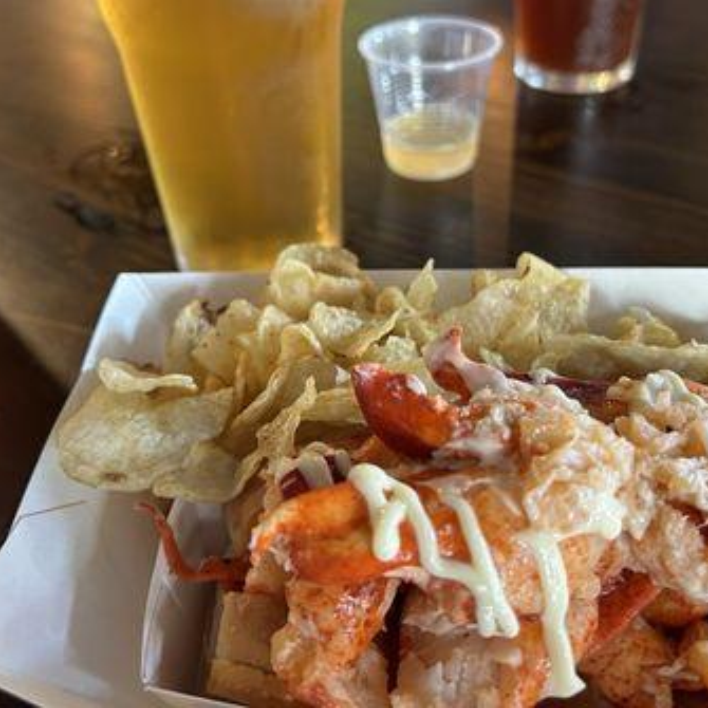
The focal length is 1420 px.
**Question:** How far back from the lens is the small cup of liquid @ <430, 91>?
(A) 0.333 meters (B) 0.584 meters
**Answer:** B

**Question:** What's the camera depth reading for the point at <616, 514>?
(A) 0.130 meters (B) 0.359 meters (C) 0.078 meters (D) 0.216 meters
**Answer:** B

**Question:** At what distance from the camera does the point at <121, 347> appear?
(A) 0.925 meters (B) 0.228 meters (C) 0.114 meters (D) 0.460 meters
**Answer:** D

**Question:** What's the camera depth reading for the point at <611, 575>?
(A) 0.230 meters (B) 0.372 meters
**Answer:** B

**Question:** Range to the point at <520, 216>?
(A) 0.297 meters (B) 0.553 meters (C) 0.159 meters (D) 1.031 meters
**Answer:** B

